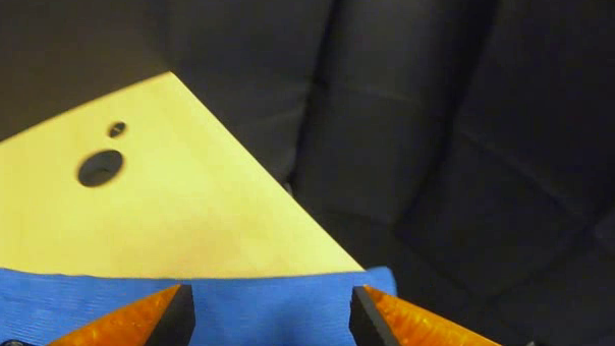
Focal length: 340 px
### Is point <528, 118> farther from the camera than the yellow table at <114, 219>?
Yes.

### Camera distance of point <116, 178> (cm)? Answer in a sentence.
Point <116, 178> has a depth from the camera of 27.2cm.

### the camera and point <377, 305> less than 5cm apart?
No.

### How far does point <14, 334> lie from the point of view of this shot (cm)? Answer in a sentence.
The camera sees point <14, 334> at a depth of 13.9cm.

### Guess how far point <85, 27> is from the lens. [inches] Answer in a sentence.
From the viewpoint of this photo, point <85, 27> is 10.8in away.

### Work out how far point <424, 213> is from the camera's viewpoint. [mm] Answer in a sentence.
The depth of point <424, 213> is 657mm.

